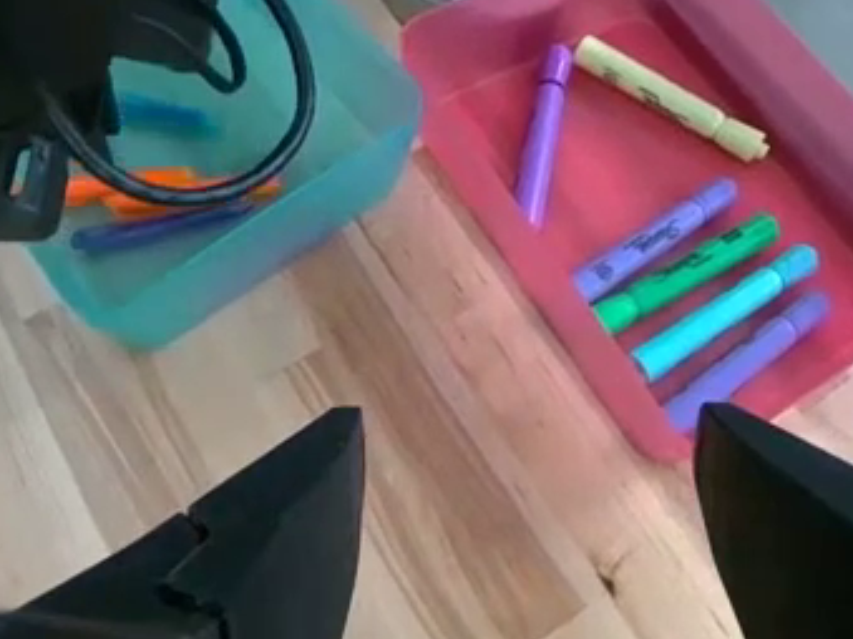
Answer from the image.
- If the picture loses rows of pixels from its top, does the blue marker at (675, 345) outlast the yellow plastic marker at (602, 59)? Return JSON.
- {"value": "yes"}
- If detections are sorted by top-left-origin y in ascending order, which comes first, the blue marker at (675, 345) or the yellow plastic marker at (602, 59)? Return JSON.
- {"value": "the yellow plastic marker"}
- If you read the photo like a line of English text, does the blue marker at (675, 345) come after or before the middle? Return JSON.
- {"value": "after"}
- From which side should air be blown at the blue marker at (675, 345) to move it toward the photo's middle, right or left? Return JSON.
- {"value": "right"}
